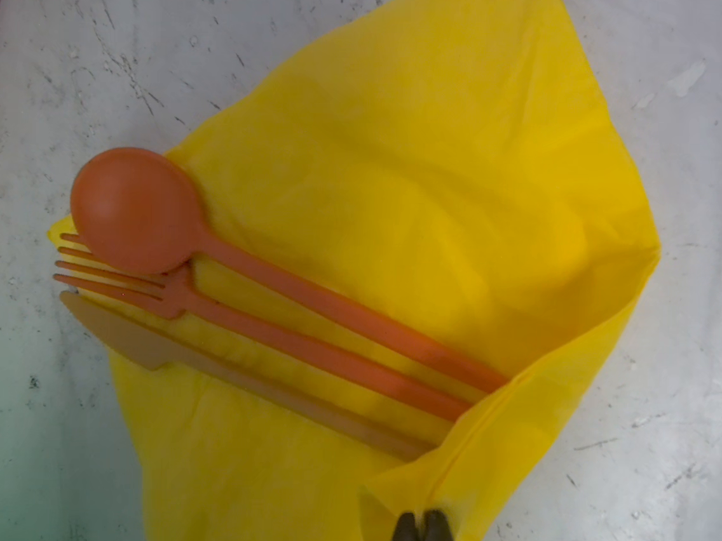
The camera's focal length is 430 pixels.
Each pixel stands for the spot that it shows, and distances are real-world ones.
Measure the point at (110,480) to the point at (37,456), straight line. 43 millimetres
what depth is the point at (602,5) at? 115 millimetres
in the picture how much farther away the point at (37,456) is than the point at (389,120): 78 millimetres
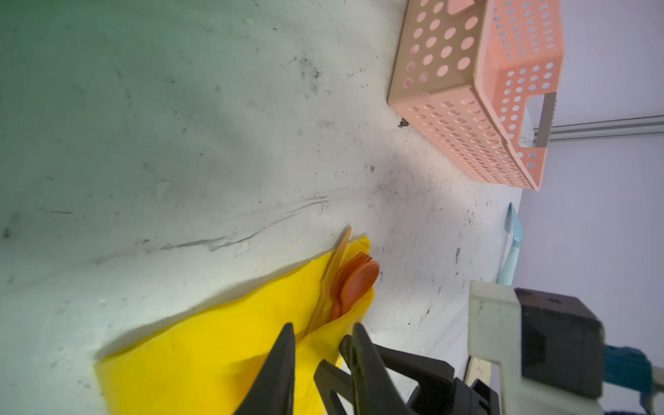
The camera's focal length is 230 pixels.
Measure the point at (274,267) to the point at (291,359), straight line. 94 millimetres
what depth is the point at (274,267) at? 170 millimetres
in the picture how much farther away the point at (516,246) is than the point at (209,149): 407 millimetres
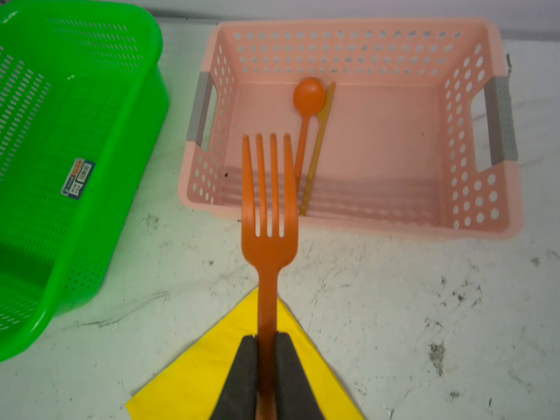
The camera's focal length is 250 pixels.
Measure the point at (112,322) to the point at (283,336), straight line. 296 millimetres
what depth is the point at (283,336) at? 90 millimetres
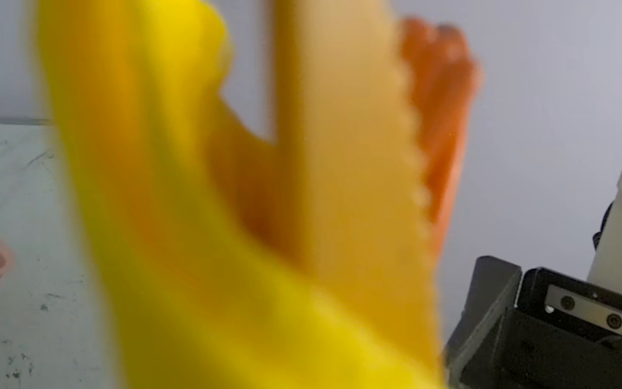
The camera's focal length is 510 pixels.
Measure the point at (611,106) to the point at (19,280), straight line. 747 millimetres
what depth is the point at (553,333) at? 224 millimetres
